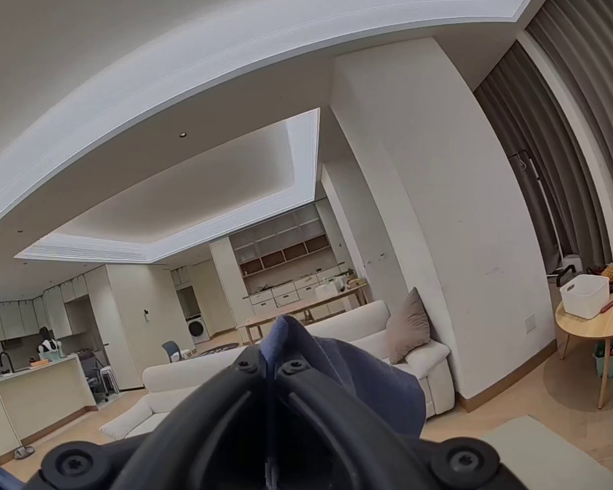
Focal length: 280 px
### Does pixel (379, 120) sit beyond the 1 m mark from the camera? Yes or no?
Yes.

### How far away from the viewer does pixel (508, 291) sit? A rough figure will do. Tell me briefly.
I'd say 1.4 m.

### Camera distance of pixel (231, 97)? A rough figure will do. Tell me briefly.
1.6 m or so.

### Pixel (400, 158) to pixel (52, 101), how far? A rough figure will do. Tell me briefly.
I'd say 2.2 m.

